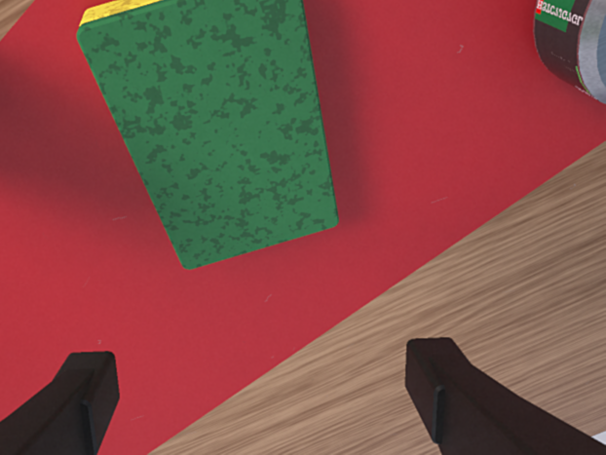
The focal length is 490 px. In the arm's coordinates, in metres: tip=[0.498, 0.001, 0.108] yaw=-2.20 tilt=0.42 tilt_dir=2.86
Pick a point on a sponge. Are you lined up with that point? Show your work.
Sponge: pixel (218, 107)
Going straight down, the gripper lands at: (212, 141)
Offset right in the image ≈ 0.004 m
Offset up in the image ≈ 0.014 m
Image right, in the arm's axes = (cos(yaw), sin(yaw)) = (cos(-2.20), sin(-2.20)) = (-0.589, -0.808)
Image up, in the arm's axes = (-sin(yaw), cos(yaw)) = (0.808, -0.589)
Move = offset right × image right + offset up × image up = 0.004 × (-0.589, -0.808) + 0.014 × (0.808, -0.589) = (0.009, -0.011) m
Target = tip + move = (0.498, 0.001) + (0.009, -0.011) = (0.507, -0.010) m
Distance to move = √(0.009² + (-0.011)²) = 0.014 m
Lined up (within 0.02 m)? 0.014 < 0.02, so yes
